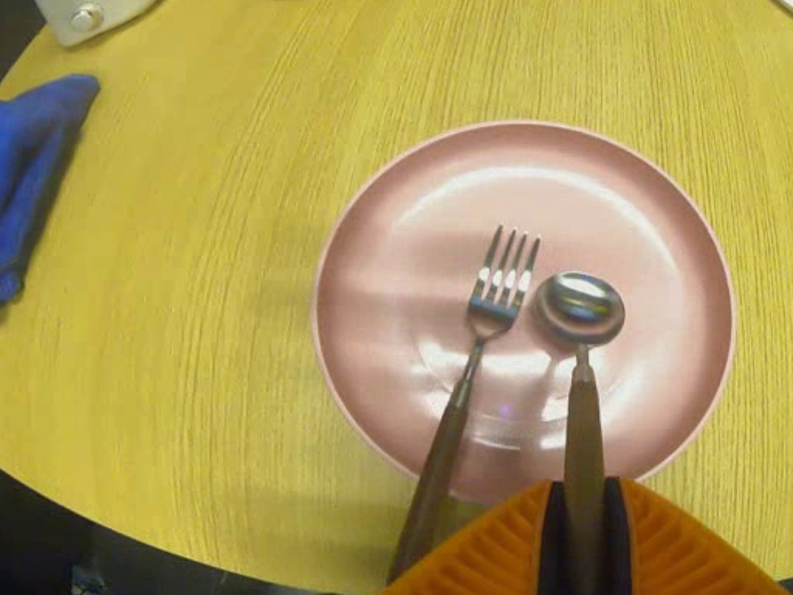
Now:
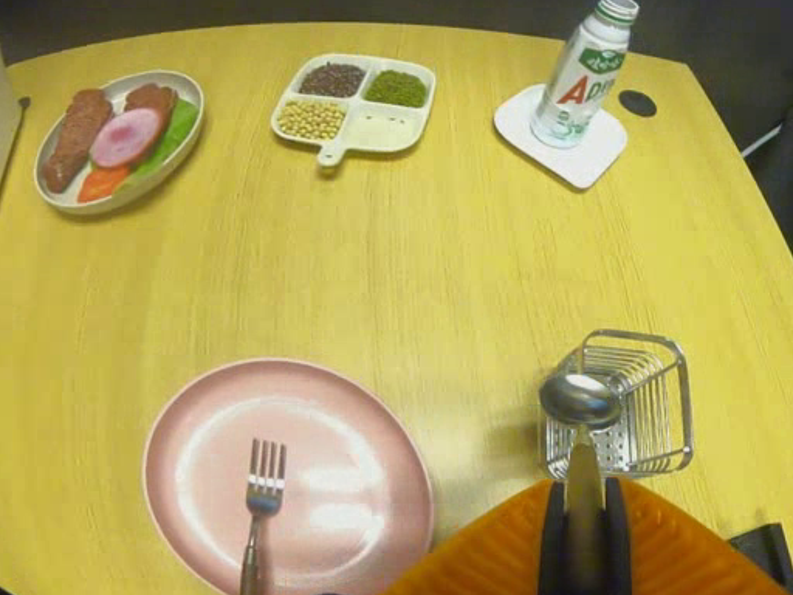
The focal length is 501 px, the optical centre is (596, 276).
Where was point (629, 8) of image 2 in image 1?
out of view
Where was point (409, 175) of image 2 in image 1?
[684, 1]
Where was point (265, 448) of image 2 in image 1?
[512, 235]
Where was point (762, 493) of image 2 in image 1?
out of view
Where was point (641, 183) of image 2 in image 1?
out of view
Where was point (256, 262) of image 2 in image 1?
[517, 41]
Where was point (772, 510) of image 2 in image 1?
out of view
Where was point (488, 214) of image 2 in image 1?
[770, 54]
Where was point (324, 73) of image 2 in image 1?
out of view
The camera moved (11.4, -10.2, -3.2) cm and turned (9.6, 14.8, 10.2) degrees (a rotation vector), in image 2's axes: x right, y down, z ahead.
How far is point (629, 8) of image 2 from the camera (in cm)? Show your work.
Match in image 1: out of view, so can't triangulate
Estimated depth ≈ 41.9 cm
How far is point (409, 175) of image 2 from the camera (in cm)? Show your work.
Match in image 1: (684, 1)
Lens distortion: too large to triangulate
Estimated depth ≈ 45.0 cm
